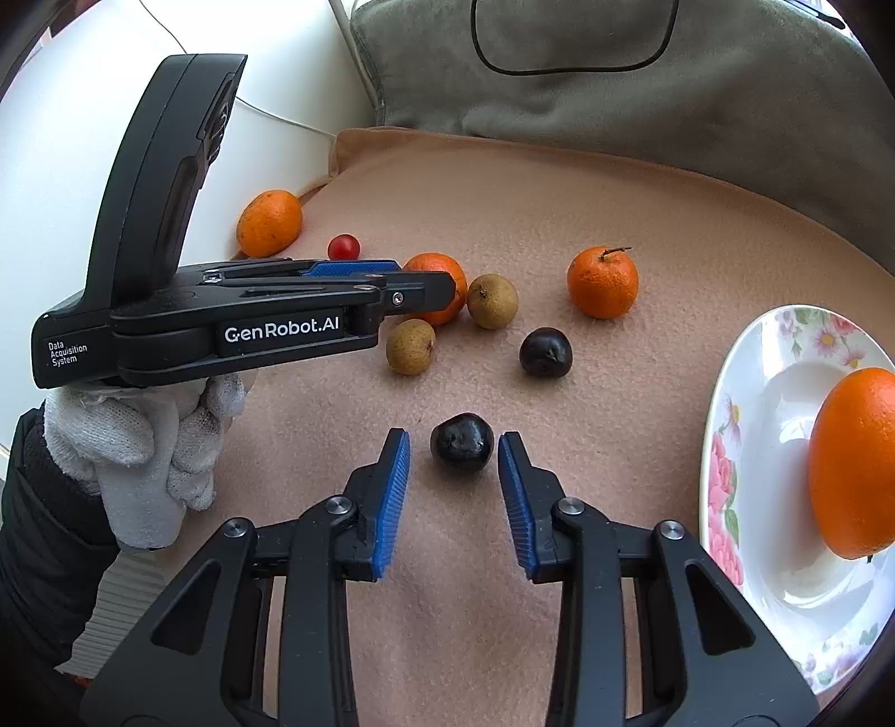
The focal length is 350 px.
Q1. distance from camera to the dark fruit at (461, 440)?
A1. Roughly 12.6 cm from the viewpoint.

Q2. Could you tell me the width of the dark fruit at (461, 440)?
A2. Around 2.3 cm across.

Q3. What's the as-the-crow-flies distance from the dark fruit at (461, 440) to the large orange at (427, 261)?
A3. Looks like 9.6 cm.

